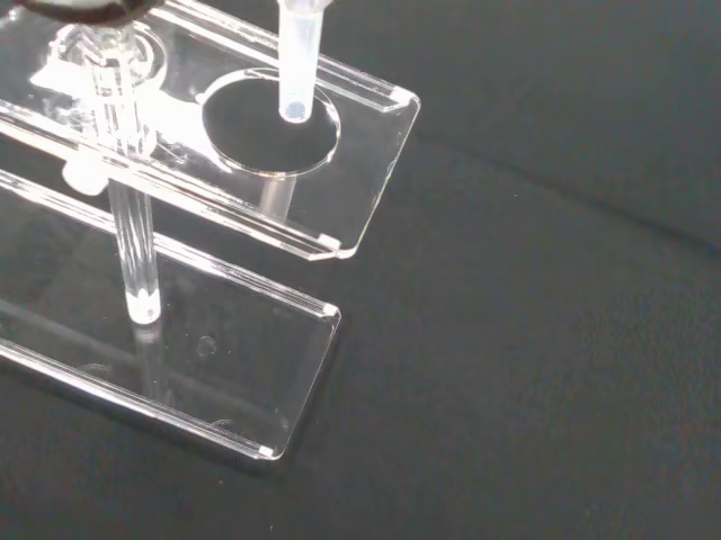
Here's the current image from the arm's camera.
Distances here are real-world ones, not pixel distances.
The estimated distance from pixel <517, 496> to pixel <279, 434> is thirteen centimetres.
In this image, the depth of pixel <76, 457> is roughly thirty-four centimetres.
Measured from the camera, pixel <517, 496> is thirty-seven centimetres away.
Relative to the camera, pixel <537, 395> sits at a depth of forty-one centimetres.
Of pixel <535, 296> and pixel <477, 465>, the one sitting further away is pixel <535, 296>.
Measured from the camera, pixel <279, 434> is thirty-six centimetres away.
